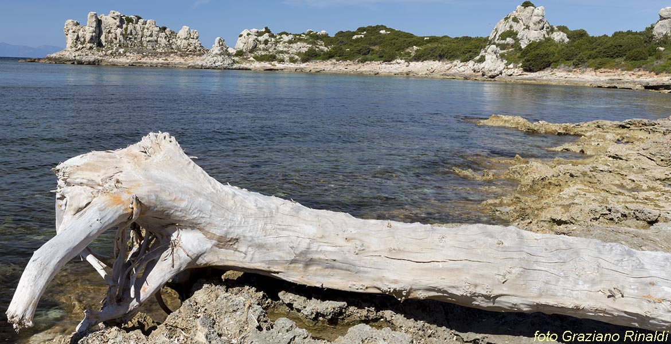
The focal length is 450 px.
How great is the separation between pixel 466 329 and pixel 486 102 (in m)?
39.2

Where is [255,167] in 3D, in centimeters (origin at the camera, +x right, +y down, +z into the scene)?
(-245, -13, 1372)

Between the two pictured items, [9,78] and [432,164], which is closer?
[432,164]

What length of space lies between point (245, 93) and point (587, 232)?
40671 mm

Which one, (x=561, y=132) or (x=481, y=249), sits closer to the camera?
(x=481, y=249)

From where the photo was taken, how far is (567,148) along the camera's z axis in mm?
17438

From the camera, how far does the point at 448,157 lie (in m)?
16.0

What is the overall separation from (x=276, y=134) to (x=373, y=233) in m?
16.0

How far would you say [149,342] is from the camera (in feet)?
13.0

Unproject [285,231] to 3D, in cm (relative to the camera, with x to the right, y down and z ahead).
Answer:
(-53, 64, 484)

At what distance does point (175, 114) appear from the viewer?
25.4 meters

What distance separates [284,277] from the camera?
4.79 metres

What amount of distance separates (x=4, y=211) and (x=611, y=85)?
240 feet

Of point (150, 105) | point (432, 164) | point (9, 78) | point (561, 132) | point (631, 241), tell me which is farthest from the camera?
point (9, 78)

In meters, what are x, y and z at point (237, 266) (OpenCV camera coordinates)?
(-1.03, 1.00, 4.74)

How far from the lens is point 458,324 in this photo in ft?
15.7

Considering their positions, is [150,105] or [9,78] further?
[9,78]

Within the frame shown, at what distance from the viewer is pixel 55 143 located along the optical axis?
15711 mm

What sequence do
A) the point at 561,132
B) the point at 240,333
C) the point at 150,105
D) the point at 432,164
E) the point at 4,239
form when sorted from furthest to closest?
the point at 150,105
the point at 561,132
the point at 432,164
the point at 4,239
the point at 240,333

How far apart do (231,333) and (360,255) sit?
1.47 metres

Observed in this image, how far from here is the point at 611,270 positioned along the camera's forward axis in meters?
4.33

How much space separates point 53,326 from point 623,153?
48.8ft

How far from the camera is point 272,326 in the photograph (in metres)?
4.52
